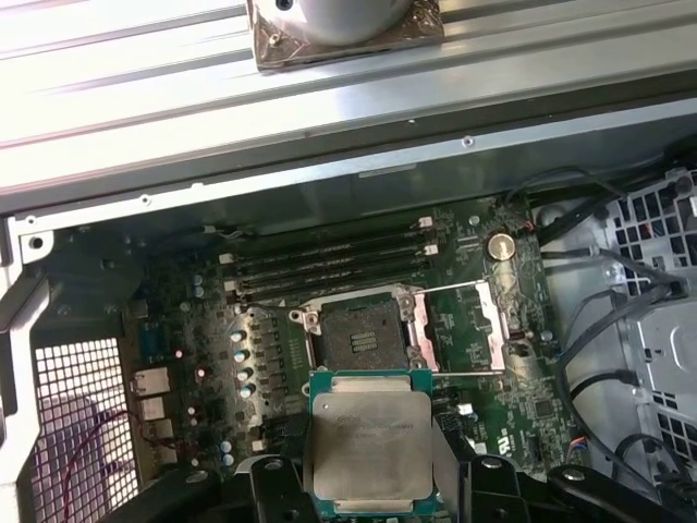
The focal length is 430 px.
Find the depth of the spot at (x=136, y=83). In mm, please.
About 364 mm.
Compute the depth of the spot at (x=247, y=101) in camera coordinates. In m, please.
0.361 m.
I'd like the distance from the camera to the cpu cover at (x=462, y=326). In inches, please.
It's roughly 12.7 in from the lens.
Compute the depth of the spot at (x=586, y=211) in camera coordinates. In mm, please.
It's about 331 mm away.
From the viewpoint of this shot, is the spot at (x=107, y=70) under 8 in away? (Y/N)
N
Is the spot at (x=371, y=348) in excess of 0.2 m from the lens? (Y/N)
Y
